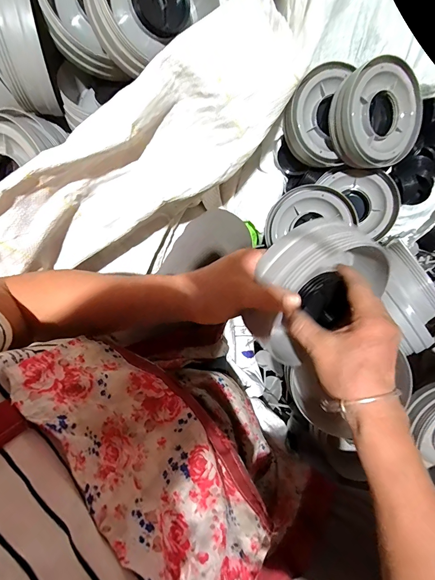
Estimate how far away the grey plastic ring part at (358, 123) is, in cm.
49.8
